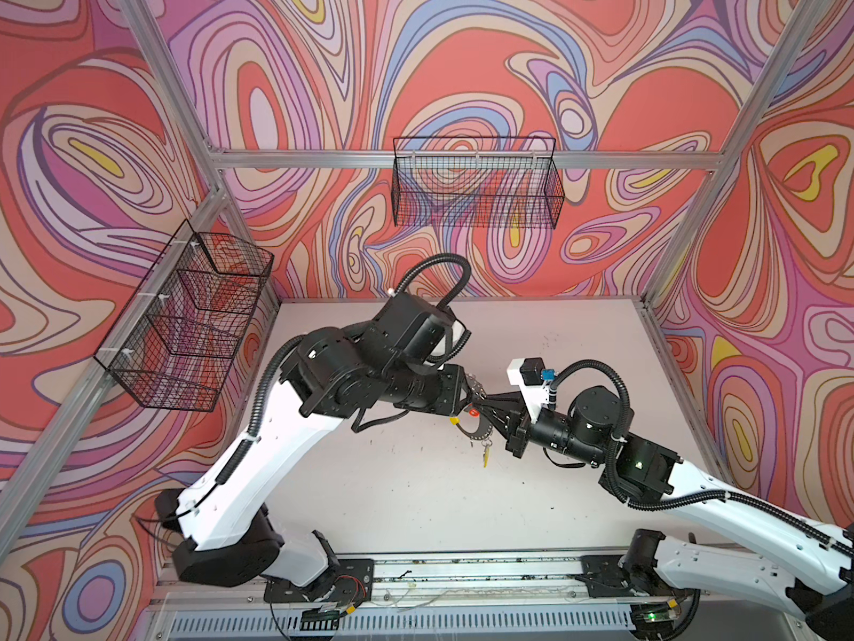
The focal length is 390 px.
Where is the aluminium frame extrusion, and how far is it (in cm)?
(220, 151), 89.4 cm
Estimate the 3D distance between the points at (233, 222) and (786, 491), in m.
1.405
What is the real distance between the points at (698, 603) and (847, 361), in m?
0.498
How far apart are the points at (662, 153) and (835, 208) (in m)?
0.377
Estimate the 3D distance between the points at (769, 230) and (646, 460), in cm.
63.3
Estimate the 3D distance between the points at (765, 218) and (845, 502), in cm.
55.6
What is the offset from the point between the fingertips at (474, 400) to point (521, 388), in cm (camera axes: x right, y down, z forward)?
6.0, -3.1, -8.6
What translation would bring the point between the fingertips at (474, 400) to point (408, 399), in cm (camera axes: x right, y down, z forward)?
-9.2, -2.9, -16.9
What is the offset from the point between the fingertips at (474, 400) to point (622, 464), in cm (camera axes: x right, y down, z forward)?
19.3, 6.8, -11.1
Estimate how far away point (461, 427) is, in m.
0.690
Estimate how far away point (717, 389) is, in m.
0.975
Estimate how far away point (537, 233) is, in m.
1.125
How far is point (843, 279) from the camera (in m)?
0.663
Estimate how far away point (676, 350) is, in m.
1.152
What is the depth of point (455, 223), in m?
1.103
